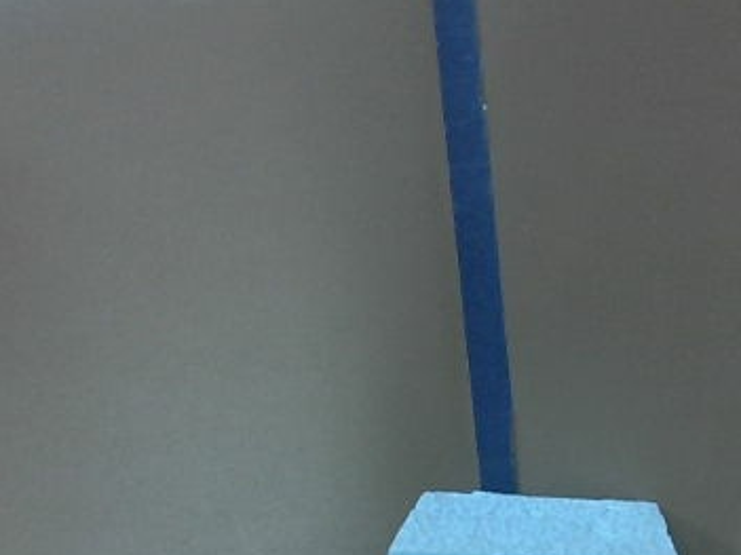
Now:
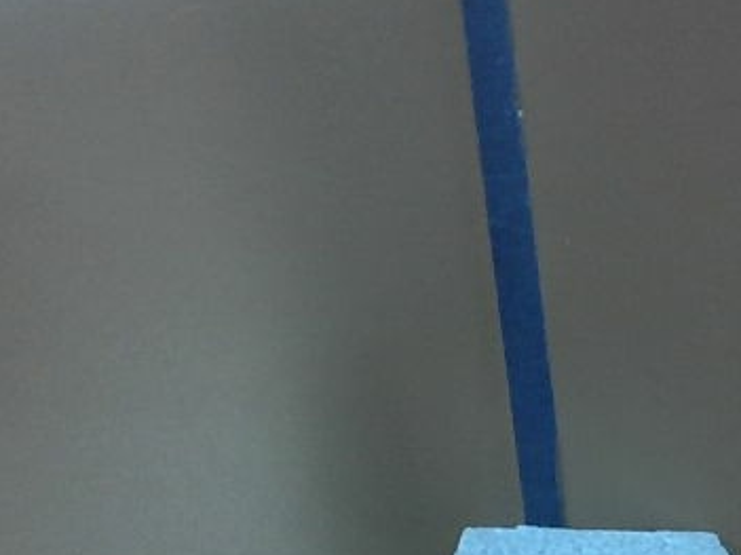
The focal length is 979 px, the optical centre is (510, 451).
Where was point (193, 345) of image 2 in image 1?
[176, 313]
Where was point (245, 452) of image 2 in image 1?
[222, 416]
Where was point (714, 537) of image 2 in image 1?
[655, 505]
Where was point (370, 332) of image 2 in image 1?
[341, 306]
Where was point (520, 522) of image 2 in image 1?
[475, 487]
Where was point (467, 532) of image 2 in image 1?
[425, 495]
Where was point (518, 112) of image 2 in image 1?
[482, 106]
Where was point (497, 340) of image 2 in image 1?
[458, 317]
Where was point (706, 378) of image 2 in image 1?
[651, 358]
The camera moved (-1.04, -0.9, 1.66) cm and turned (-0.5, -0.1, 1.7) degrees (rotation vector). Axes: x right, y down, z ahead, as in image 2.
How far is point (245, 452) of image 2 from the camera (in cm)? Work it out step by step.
In image 1: (222, 416)
Lens distortion: small
Without the rotation = (222, 416) rotated by (0.5, 0.1, -1.7) degrees = (223, 416)
Shift in y = 416 - 452 = -36 px
Pixels from centre = 416 - 451 = -35 px
Depth = (focal length · move down - pixels from centre · move ahead) / shift = (979 · (-0.9) - (-35) · 1.66) / (-36) = (-881.1 - (-58.1)) / (-36) = -823 / (-36) = 22.9 cm
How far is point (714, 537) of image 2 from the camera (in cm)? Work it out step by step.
In image 1: (655, 505)
Lens distortion: small
Without the rotation = (655, 505) rotated by (0.5, 0.1, -1.7) degrees = (658, 492)
Shift in x = 658 - 714 = -56 px
Pixels from centre = 658 - 510 = 148 px
Depth = (focal length · move right - pixels from centre · move ahead) / shift = (979 · (-1.04) - 148 · 1.66) / (-56) = (-1018.16 - 245.68) / (-56) = -1263.84 / (-56) = 22.6 cm
